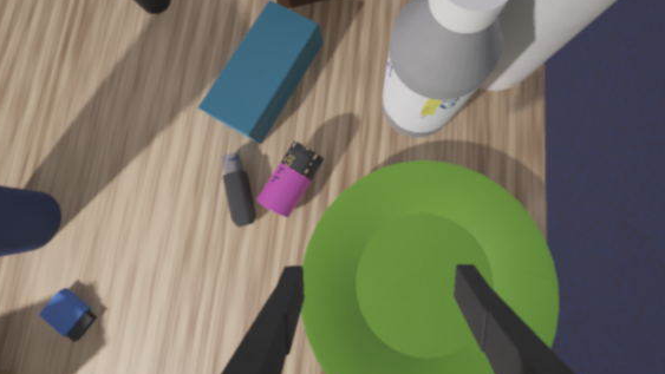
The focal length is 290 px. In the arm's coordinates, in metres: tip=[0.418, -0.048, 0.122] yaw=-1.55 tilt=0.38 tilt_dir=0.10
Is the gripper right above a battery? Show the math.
Battery: at (291, 179)
Where the gripper would land: (373, 253)
Offset right in the picture: about -0.057 m
Offset up in the picture: about 0.052 m
Picture right, in the arm's axes = (cos(yaw), sin(yaw)) = (cos(-1.55), sin(-1.55)) = (0.021, -1.000)
Picture up, in the arm's axes = (-sin(yaw), cos(yaw)) = (1.000, 0.021)
Move = offset right * picture right + offset up * picture up = -0.057 * (0.021, -1.000) + 0.052 * (1.000, 0.021) = (0.051, 0.058) m
New position = tip + move = (0.418, -0.048) + (0.051, 0.058) = (0.469, 0.010) m
Length of the move = sqrt(0.051^2 + 0.058^2) = 0.077 m
Lined up (within 0.02 m)? 0.077 >= 0.02, so no
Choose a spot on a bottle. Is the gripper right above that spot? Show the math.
Bottle: at (445, 43)
Where the gripper would land: (373, 253)
Offset right in the picture: about 0.029 m
Offset up in the picture: about 0.101 m
Picture right, in the arm's axes = (cos(yaw), sin(yaw)) = (cos(-1.55), sin(-1.55)) = (0.021, -1.000)
Picture up, in the arm's axes = (-sin(yaw), cos(yaw)) = (1.000, 0.021)
Move = offset right * picture right + offset up * picture up = 0.029 * (0.021, -1.000) + 0.101 * (1.000, 0.021) = (0.102, -0.027) m
New position = tip + move = (0.418, -0.048) + (0.102, -0.027) = (0.520, -0.075) m
Length of the move = sqrt(0.102^2 + (-0.027)^2) = 0.106 m
Lined up (within 0.02 m)? 0.106 >= 0.02, so no
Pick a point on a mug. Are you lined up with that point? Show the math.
Mug: at (554, 6)
Where the gripper would land: (373, 253)
Offset right in the picture: about 0.088 m
Offset up in the picture: about 0.129 m
Picture right, in the arm's axes = (cos(yaw), sin(yaw)) = (cos(-1.55), sin(-1.55)) = (0.021, -1.000)
Picture up, in the arm's axes = (-sin(yaw), cos(yaw)) = (1.000, 0.021)
Move = offset right * picture right + offset up * picture up = 0.088 * (0.021, -1.000) + 0.129 * (1.000, 0.021) = (0.131, -0.085) m
New position = tip + move = (0.418, -0.048) + (0.131, -0.085) = (0.549, -0.133) m
Length of the move = sqrt(0.131^2 + (-0.085)^2) = 0.156 m
Lined up (within 0.02 m)? 0.156 >= 0.02, so no
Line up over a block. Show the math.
Block: at (263, 71)
Where the gripper would land: (373, 253)
Offset right in the picture: about -0.080 m
Offset up in the picture: about 0.132 m
Picture right, in the arm's axes = (cos(yaw), sin(yaw)) = (cos(-1.55), sin(-1.55)) = (0.021, -1.000)
Picture up, in the arm's axes = (-sin(yaw), cos(yaw)) = (1.000, 0.021)
Move = offset right * picture right + offset up * picture up = -0.080 * (0.021, -1.000) + 0.132 * (1.000, 0.021) = (0.130, 0.083) m
New position = tip + move = (0.418, -0.048) + (0.130, 0.083) = (0.548, 0.035) m
Length of the move = sqrt(0.130^2 + 0.083^2) = 0.154 m
Lined up before moving (within 0.02 m)? 0.154 >= 0.02, so no
